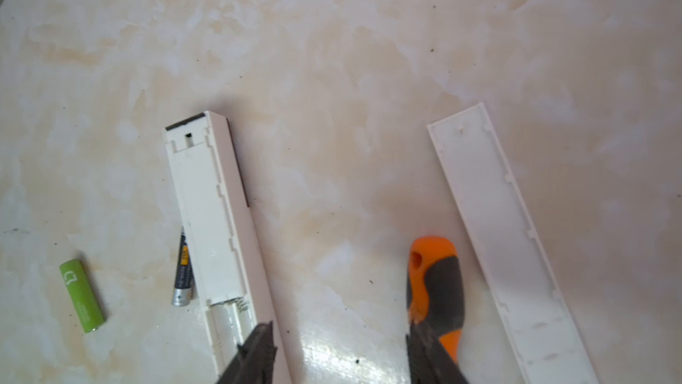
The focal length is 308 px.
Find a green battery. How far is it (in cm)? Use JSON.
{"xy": [83, 296], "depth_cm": 19.0}
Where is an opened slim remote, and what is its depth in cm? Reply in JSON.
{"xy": [224, 232], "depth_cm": 15.6}
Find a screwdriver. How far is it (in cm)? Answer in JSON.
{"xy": [435, 285], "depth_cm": 13.2}
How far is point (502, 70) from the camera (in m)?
0.155
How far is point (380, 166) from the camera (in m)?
0.165
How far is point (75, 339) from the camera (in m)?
0.199
